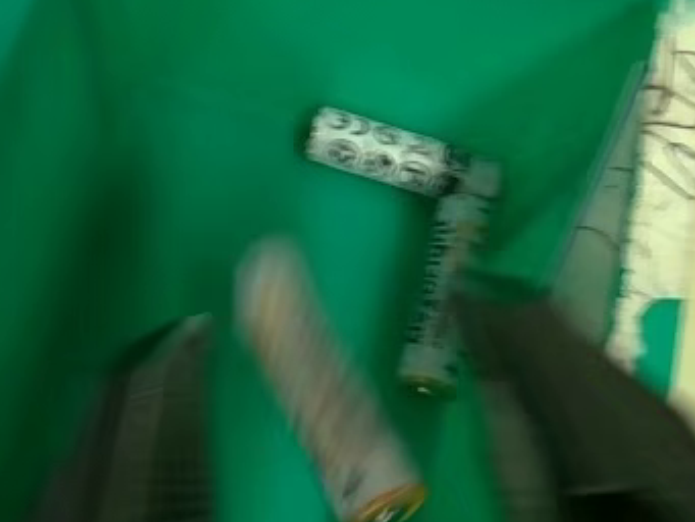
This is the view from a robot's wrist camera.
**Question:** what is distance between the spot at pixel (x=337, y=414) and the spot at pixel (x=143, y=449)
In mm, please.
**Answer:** ~91 millimeters

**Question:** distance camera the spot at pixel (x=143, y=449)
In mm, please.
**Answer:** ~70 millimeters

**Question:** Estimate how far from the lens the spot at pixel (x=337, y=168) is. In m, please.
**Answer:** ~0.212 meters

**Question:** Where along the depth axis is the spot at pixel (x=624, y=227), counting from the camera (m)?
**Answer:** ~0.144 meters

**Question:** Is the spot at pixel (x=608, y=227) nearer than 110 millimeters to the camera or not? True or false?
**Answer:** False

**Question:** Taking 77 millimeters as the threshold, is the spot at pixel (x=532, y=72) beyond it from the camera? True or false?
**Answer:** True

